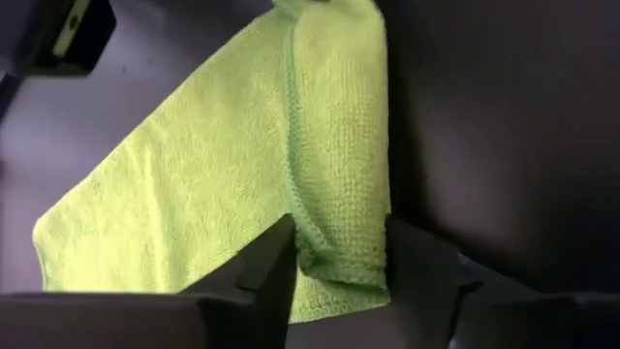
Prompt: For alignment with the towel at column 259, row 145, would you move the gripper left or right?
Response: My answer: left.

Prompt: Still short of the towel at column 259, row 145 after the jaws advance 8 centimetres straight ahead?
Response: No.

